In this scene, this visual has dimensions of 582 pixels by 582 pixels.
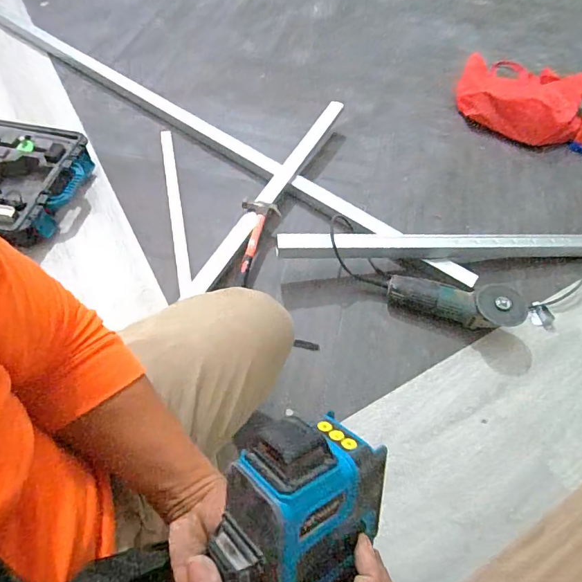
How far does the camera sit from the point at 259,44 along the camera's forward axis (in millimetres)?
1520

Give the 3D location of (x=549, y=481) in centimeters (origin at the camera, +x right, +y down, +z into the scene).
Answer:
(44.9, 33.0, 73.5)

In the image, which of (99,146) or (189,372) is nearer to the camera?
(189,372)

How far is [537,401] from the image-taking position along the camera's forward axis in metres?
0.81

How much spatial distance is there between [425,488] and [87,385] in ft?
1.98

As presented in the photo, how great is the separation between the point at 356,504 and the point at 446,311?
0.65 m

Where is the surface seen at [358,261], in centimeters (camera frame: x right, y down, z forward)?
(15.4, -6.6, 96.7)

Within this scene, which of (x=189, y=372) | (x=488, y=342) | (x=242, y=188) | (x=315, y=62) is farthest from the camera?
(x=315, y=62)

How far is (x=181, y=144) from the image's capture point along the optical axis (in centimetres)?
117.3

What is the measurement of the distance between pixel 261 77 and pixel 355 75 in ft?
1.07

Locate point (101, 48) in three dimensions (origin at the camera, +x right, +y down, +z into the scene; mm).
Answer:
(-736, -941, 1667)

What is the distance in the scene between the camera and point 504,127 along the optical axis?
119.5 centimetres

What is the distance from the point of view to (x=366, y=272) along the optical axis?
0.98 metres

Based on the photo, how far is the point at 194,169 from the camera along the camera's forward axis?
115.2 cm

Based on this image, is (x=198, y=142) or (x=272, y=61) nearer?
(x=198, y=142)

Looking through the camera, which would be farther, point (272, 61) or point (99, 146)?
point (272, 61)

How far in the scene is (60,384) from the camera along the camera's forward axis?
0.37 m

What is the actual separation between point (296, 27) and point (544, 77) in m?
0.86

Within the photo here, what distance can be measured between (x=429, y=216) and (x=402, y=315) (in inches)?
11.31

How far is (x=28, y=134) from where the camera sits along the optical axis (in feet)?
3.48

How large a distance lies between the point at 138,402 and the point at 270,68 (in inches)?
55.14

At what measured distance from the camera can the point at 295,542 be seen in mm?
258

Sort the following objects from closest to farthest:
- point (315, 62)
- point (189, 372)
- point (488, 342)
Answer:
point (189, 372)
point (488, 342)
point (315, 62)
